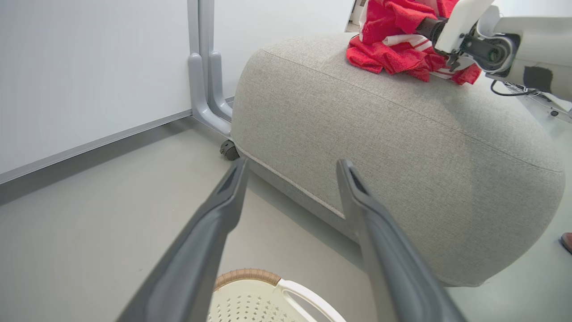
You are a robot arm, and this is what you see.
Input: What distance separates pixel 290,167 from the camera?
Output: 42.2 centimetres or so.
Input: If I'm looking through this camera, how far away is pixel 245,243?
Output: About 44.1 centimetres from the camera.
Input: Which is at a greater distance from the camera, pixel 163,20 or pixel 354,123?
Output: Pixel 163,20 is further.
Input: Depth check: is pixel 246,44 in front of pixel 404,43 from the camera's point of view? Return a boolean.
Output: false
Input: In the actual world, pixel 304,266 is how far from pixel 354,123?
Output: About 29.3 centimetres apart.
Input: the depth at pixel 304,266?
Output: Roughly 42.7 centimetres.
